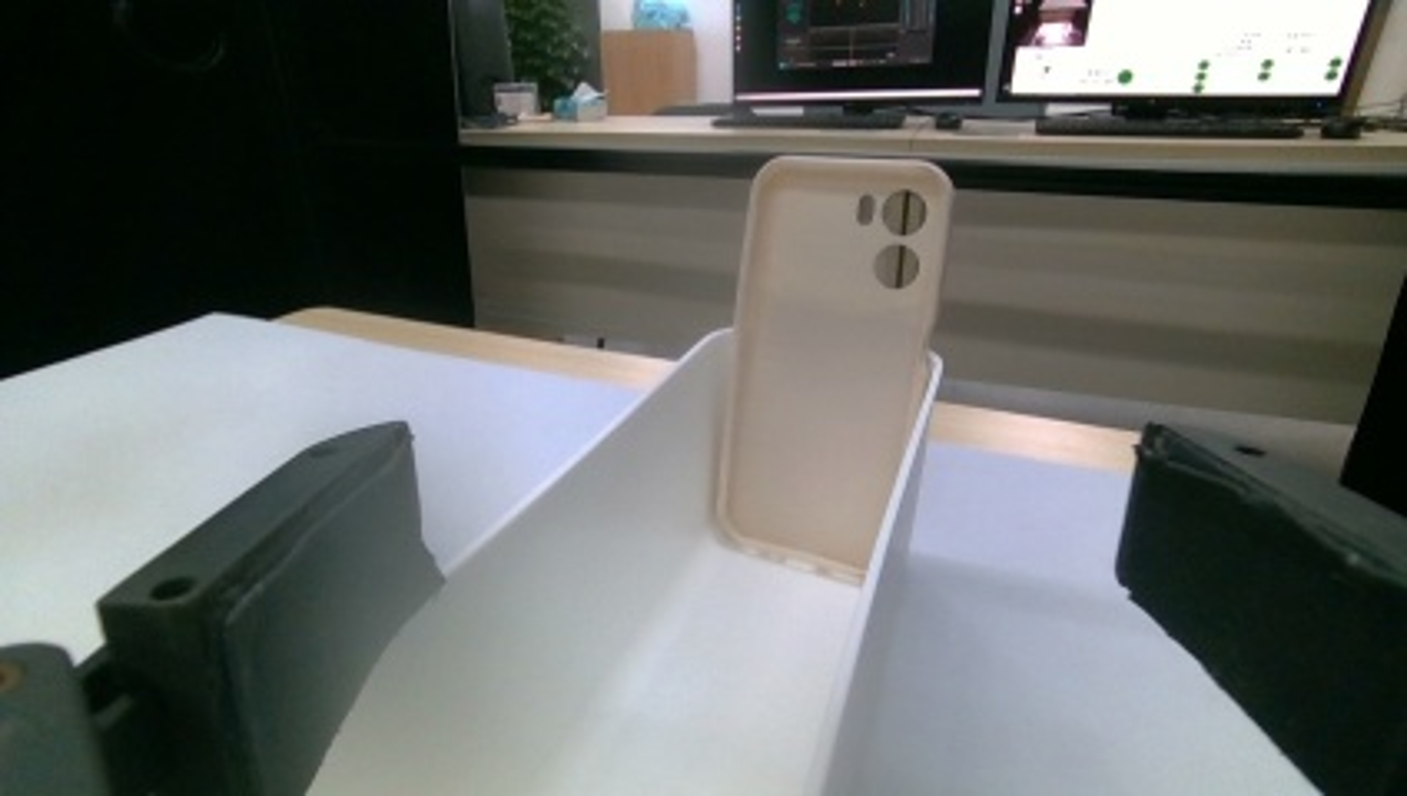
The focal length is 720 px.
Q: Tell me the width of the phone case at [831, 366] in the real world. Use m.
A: Width-wise, the phone case at [831, 366] comes in at 0.079 m.
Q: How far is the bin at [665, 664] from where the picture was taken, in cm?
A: From the viewpoint of this photo, the bin at [665, 664] is 26.6 cm away.
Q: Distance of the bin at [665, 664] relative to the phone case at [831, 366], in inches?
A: distance from the phone case at [831, 366] to the bin at [665, 664] is roughly 5.3 in
